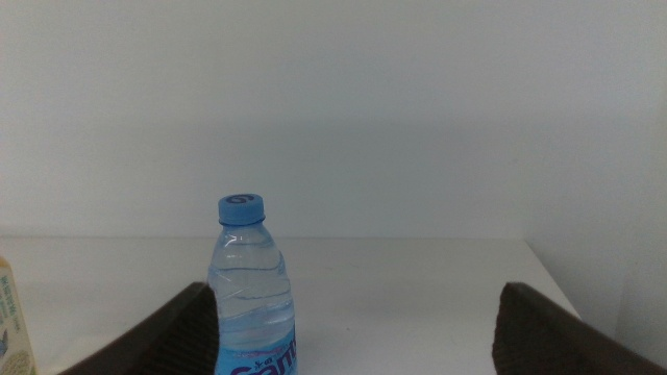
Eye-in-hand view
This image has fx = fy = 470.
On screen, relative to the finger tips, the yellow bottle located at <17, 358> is lower.
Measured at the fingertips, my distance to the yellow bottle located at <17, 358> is 13.6 in.
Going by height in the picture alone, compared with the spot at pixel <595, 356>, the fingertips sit higher.
